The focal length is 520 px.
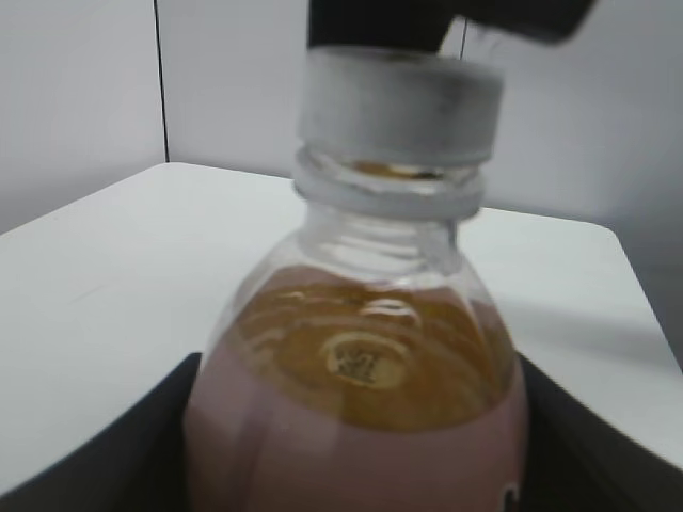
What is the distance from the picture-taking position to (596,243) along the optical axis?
578mm

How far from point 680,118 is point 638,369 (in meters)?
0.345

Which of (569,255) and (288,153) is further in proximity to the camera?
(288,153)

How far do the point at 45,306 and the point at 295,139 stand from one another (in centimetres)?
39.7

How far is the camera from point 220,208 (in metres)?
0.609

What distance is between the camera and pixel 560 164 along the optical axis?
632 mm

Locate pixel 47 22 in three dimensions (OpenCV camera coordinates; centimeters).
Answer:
(-31.8, -23.3, 57.3)

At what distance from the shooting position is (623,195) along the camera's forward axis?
2.057 feet

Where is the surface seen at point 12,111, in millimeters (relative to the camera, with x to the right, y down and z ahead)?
(-346, -133, 557)

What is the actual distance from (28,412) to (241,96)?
505mm

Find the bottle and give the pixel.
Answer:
(363,405)

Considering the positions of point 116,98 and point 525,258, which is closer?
point 525,258

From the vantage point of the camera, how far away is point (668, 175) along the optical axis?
1.992 ft

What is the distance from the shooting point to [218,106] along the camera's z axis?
28.75 inches

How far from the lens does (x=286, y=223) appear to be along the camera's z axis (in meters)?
0.582

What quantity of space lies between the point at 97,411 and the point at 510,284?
13.74 inches

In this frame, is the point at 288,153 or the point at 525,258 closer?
the point at 525,258

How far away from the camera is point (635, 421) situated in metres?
0.331
